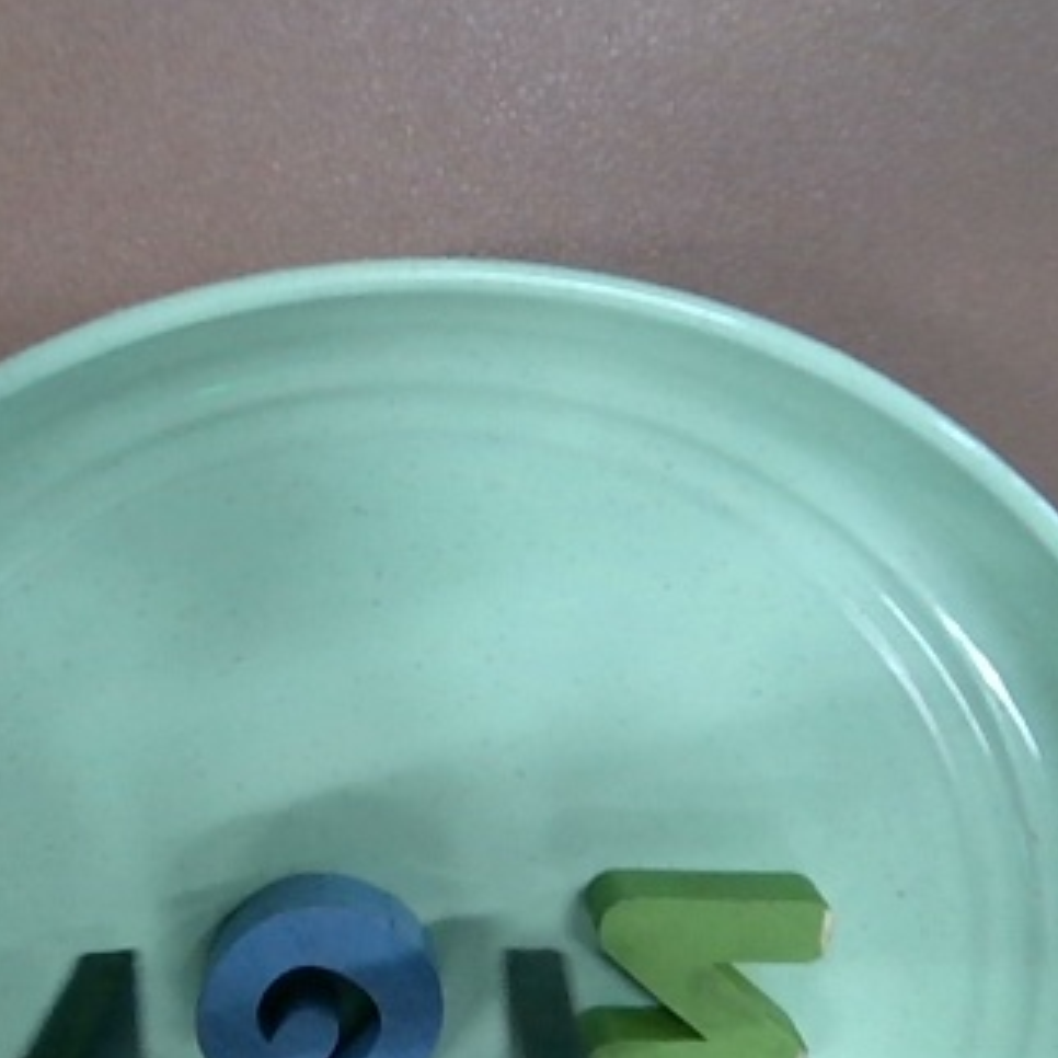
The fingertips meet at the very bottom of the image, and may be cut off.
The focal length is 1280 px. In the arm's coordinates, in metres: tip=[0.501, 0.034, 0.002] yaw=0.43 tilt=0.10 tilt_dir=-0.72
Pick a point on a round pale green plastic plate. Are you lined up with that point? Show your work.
Round pale green plastic plate: pixel (471, 586)
Where the gripper would land: (317, 1013)
Error right in the picture ≈ 0.021 m
Error up in the picture ≈ 0.054 m
Picture right, in the arm's axes = (cos(yaw), sin(yaw)) = (cos(0.43), sin(0.43)) = (0.909, 0.417)
Picture up, in the arm's axes = (-sin(yaw), cos(yaw)) = (-0.417, 0.909)
Move = error right * picture right + error up * picture up = 0.021 * (0.909, 0.417) + 0.054 * (-0.417, 0.909) = (-0.003, 0.058) m
New position = tip + move = (0.501, 0.034) + (-0.003, 0.058) = (0.498, 0.092) m
Length of the move = sqrt((-0.003)^2 + 0.058^2) = 0.058 m
Lined up (within 0.02 m)? 0.058 >= 0.02, so no
